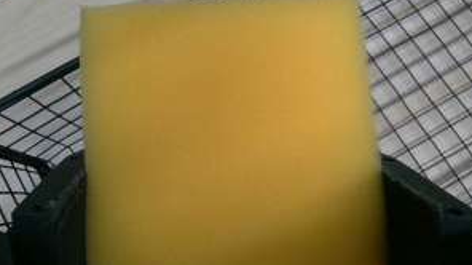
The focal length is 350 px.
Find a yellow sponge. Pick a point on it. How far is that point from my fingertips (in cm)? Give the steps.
Where the fingertips would meet: at (225, 168), depth ≈ 11.4 cm
Yellow sponge: at (225, 170), depth ≈ 7.9 cm
Forward = object depth - fingertip depth = 7.9 - 11.4 = -3.5 cm
Right of the fingertips ≈ -0.3 cm
Down from the fingertips ≈ -0.2 cm
Total distance = √(forward² + right² + down²) = √((-3.5)² + (-0.3)² + (-0.2)²) = 3.5 cm
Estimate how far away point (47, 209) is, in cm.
6.7
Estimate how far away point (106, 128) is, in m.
0.08
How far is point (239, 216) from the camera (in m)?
0.08
